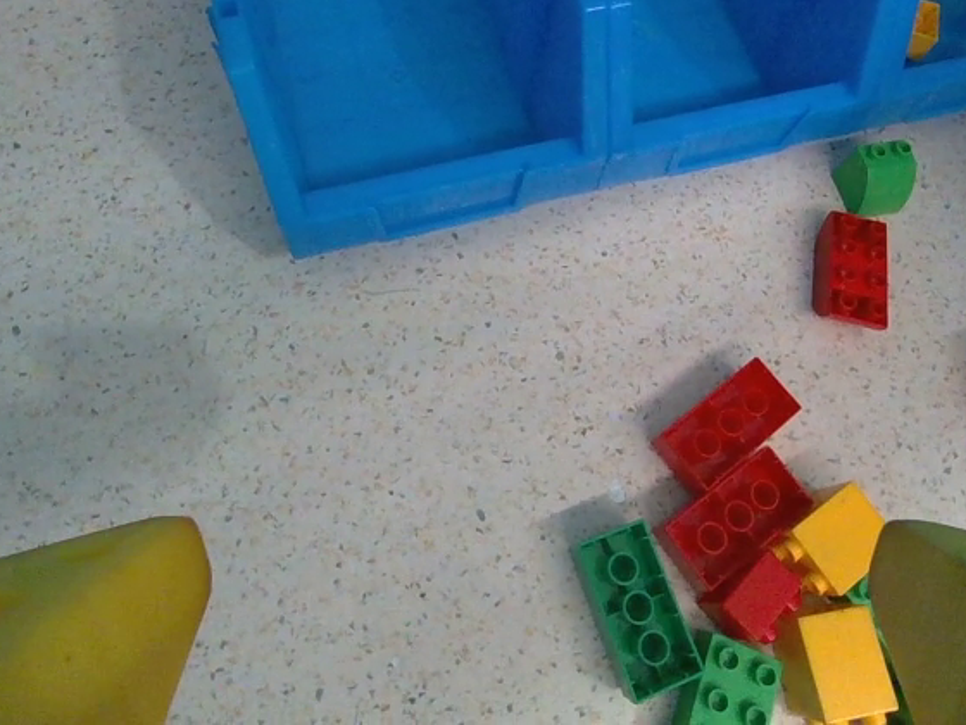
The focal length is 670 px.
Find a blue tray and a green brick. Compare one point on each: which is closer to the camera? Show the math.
Blue tray: pixel (444, 61), depth: about 39.3 cm
Green brick: pixel (651, 646), depth: about 27.6 cm
Comparison: 27.6 < 39.3
Answer: green brick
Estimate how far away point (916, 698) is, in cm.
8.4
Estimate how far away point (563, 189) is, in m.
0.334
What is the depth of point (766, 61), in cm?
40.9
